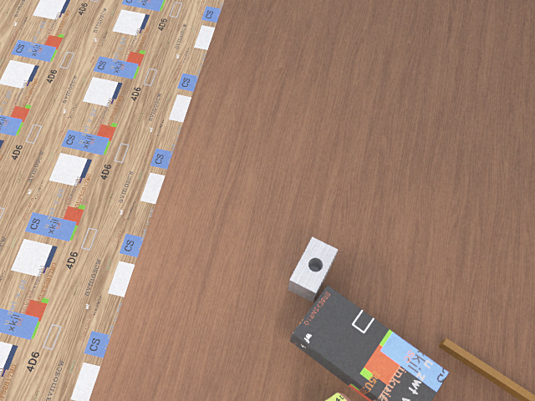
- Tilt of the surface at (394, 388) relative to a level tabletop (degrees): 0
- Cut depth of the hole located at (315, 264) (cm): 3.6
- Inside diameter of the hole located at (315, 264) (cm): 1.9
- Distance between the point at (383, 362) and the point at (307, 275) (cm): 13.9
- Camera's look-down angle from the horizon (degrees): 67
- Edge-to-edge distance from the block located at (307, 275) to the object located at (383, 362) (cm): 0.6
